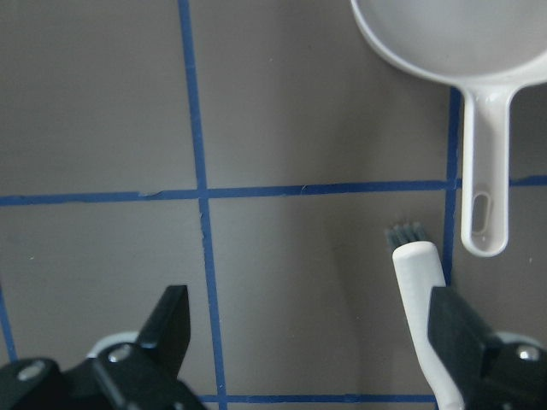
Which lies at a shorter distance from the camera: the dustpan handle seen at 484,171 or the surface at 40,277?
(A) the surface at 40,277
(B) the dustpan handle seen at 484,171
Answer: B
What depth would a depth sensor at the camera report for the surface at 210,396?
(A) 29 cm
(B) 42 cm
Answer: B
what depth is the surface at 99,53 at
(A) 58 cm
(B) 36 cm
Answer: B
